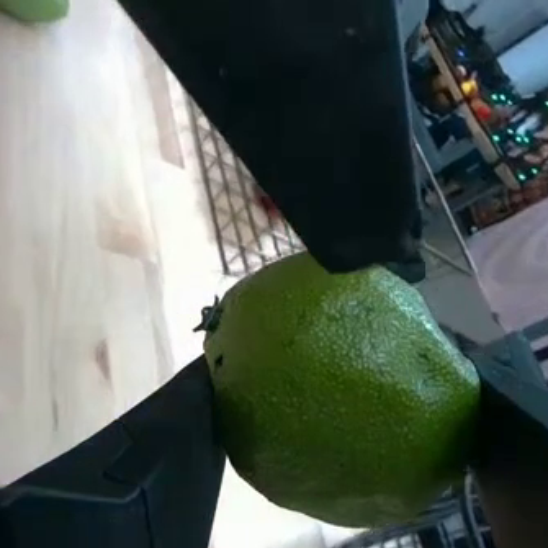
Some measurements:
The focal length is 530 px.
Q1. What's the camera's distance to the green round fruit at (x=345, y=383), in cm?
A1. 8.2 cm

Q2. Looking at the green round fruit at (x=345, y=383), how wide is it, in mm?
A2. 41 mm

